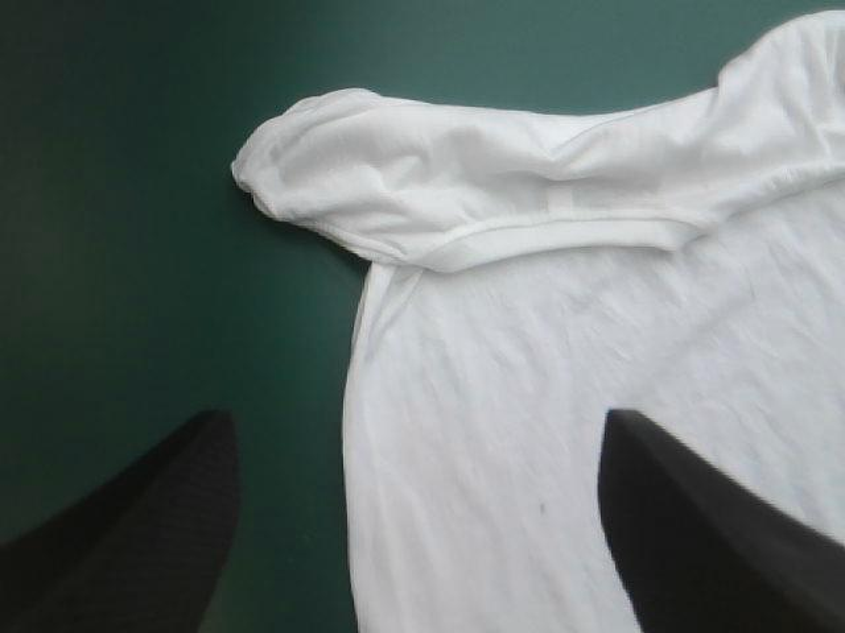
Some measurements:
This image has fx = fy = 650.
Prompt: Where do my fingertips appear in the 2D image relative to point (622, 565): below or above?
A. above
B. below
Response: A

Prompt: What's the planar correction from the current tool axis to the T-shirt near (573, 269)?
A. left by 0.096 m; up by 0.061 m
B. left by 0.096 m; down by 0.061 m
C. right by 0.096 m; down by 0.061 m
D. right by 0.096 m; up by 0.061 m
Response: C

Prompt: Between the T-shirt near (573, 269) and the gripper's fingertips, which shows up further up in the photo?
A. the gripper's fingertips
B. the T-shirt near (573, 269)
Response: B

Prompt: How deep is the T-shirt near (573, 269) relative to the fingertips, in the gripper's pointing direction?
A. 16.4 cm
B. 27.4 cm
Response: B

